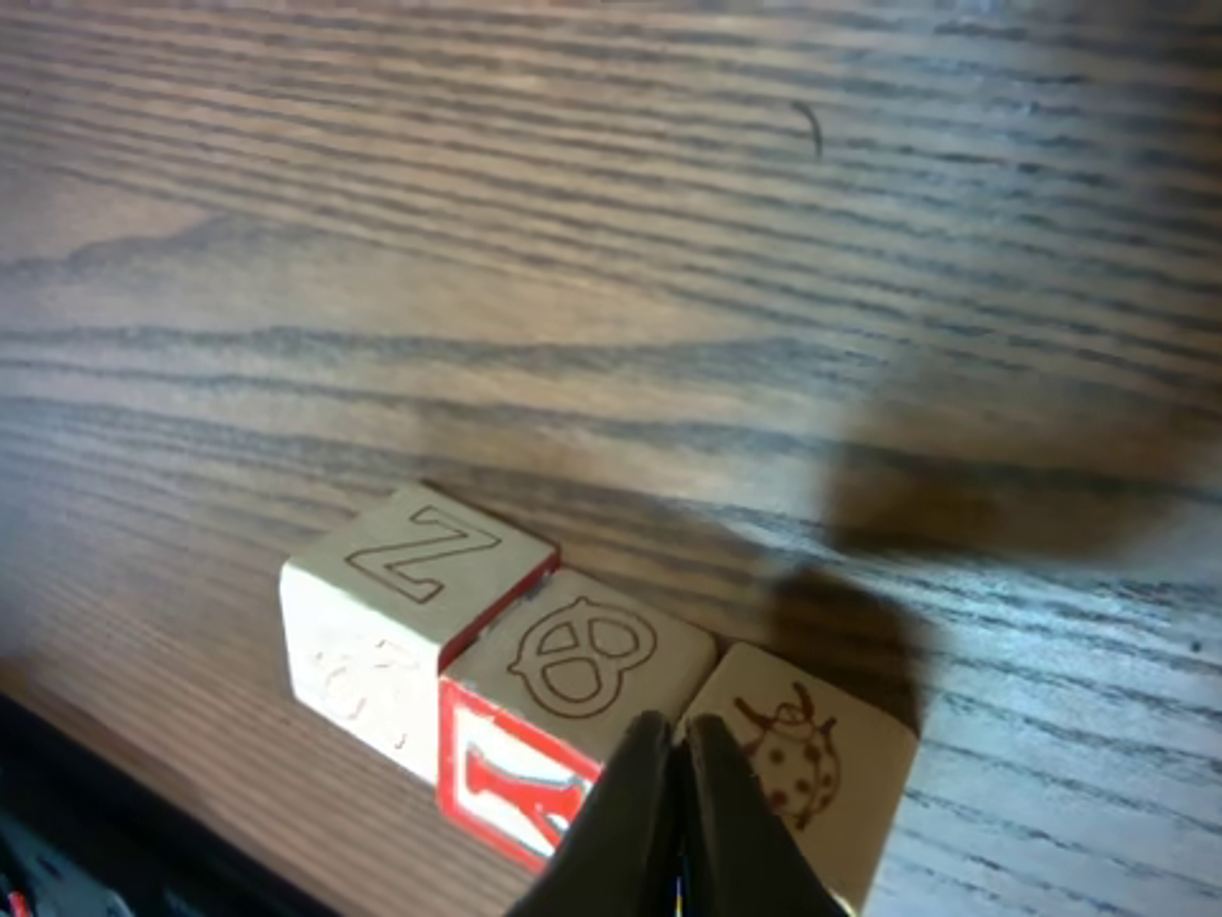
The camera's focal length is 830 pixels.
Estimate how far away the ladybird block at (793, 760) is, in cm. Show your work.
Actual span ≈ 2.9 cm
Edge pixels: (698, 697), (889, 824)
Span in pixels = √((889 - 698)² + (824 - 697)²) = 229 px
Distance from the camera = focal length · actual span / span in pixels = 830 · 2.9 / 229 = 10.5 cm
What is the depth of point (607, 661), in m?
0.118
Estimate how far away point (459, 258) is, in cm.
12.0
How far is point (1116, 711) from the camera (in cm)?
10.1
